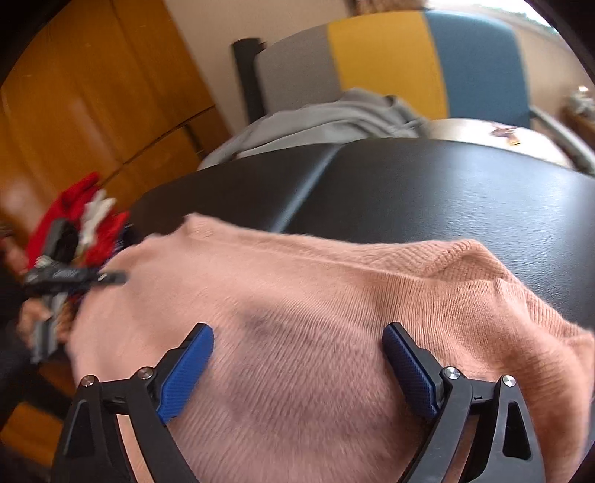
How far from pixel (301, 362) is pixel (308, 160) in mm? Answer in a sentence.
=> In the real scene, pixel (308, 160) and pixel (301, 362) are separated by 339mm, point to point.
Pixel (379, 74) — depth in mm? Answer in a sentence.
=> The distance from the camera to pixel (379, 74) is 580mm.
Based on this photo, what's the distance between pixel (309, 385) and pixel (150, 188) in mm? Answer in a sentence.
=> The straight-line distance between pixel (309, 385) and pixel (150, 188) is 1227mm.
